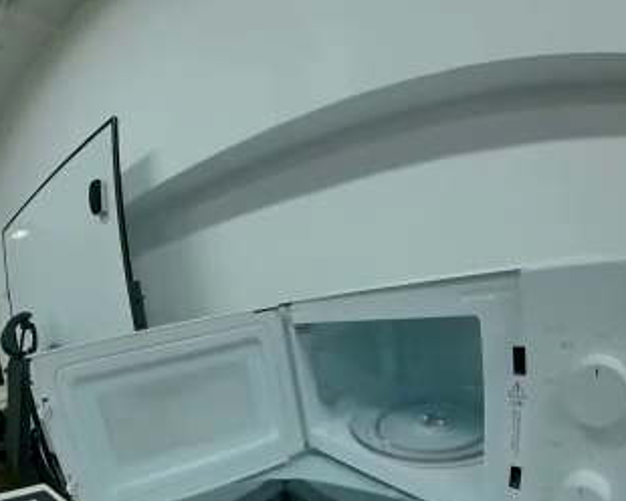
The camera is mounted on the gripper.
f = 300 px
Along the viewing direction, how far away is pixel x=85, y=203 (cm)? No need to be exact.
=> About 93cm.
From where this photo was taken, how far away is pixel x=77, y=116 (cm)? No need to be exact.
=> About 132cm.
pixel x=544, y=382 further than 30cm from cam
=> No.
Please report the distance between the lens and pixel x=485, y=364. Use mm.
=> About 225mm.
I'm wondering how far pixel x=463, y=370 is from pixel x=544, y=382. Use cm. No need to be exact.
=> About 38cm.
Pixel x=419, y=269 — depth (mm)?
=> About 841mm.
